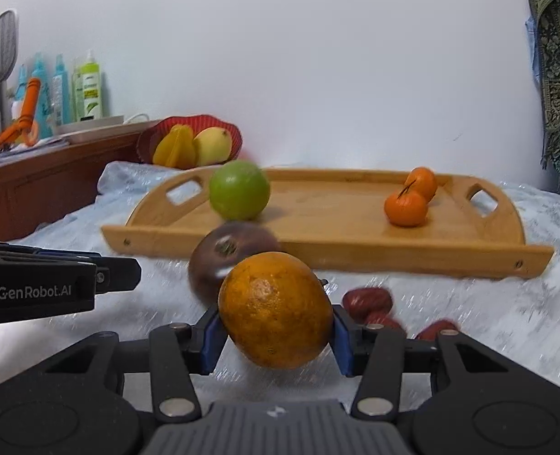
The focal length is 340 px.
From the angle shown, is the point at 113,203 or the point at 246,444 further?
the point at 113,203

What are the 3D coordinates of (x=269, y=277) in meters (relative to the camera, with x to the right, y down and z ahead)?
(-0.004, 0.017, 0.117)

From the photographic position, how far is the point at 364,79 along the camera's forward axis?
68.3 centimetres

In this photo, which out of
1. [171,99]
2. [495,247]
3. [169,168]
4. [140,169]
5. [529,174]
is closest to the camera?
[495,247]

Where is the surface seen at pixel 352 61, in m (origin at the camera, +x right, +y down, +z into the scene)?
(0.161, -0.367, 0.675)

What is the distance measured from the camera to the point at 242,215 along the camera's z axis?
1.027 ft

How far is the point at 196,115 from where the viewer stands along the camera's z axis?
0.749 m

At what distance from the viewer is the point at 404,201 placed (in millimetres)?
288

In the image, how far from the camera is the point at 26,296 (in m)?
0.087

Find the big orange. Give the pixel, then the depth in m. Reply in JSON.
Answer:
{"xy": [277, 317], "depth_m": 0.111}

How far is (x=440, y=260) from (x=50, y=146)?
623mm

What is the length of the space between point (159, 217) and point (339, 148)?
524 mm

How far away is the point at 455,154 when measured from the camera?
0.688 metres

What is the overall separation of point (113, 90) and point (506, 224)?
0.966 metres

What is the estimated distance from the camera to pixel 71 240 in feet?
1.124

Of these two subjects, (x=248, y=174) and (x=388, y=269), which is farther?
(x=248, y=174)

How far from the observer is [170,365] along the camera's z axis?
2.89 inches

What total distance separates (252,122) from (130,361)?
75.0 cm
